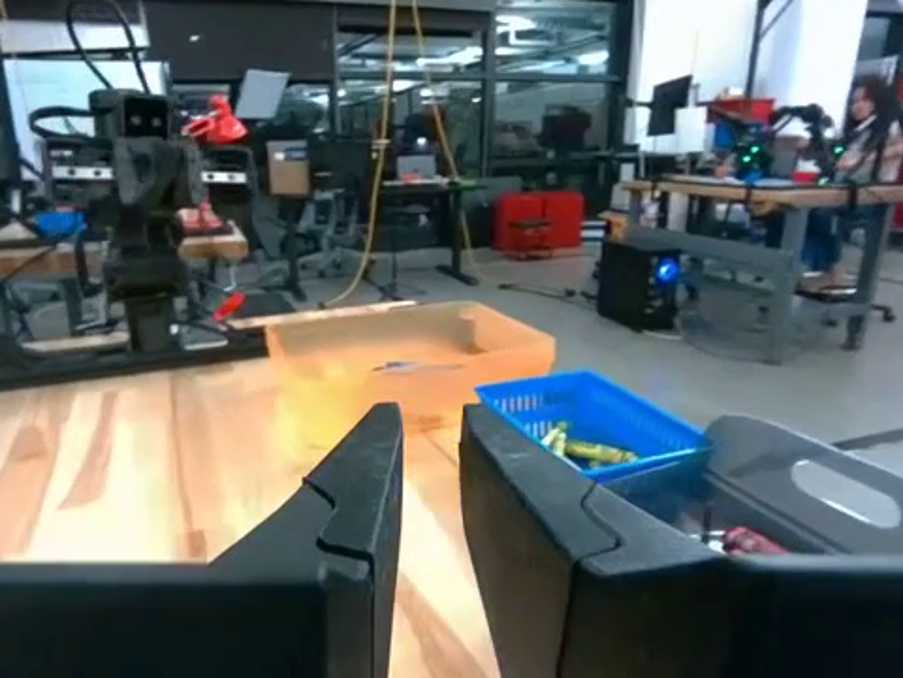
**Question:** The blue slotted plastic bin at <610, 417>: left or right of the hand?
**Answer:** right

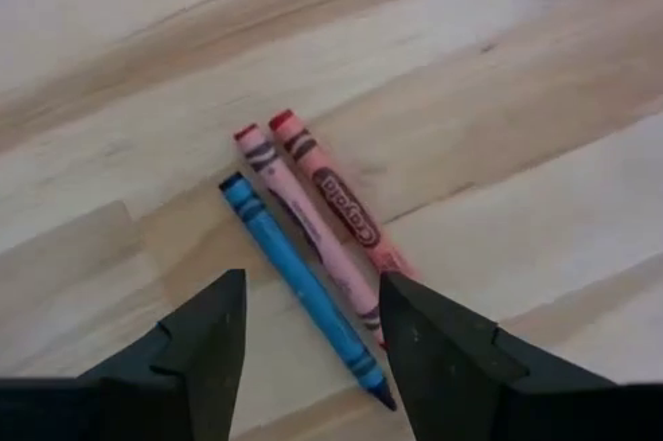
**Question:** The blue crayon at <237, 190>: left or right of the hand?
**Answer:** left

